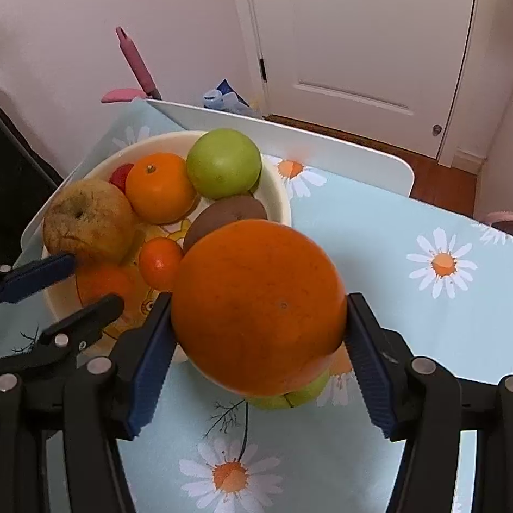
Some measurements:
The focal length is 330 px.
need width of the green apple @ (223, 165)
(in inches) Around 2.0 in across.
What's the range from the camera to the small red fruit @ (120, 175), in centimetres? Somewhere near 26.8 cm.
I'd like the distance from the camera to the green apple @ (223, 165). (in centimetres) That's 22.0 cm.
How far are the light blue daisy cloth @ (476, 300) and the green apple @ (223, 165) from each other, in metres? About 0.201 m apart.
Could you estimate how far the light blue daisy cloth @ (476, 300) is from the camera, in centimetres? 19.2 cm, roughly.
